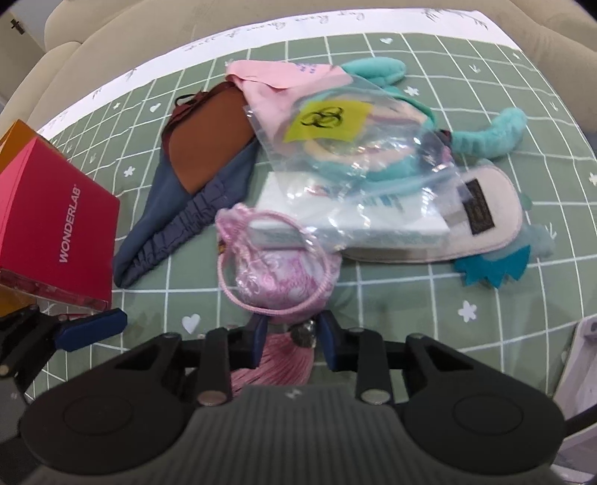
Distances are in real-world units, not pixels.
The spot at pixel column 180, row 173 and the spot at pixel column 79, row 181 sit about 9.6 cm from each other.
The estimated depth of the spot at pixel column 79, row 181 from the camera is 18.3 cm.
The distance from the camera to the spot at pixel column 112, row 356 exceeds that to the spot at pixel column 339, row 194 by 4.4 cm.
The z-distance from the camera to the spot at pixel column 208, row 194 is 19.6 cm.
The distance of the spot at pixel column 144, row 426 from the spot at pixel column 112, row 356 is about 20.1 cm.
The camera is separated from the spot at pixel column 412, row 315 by 15.9 cm.
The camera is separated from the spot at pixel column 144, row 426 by 4.2 cm.
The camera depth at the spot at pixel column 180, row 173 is 20.7 cm.
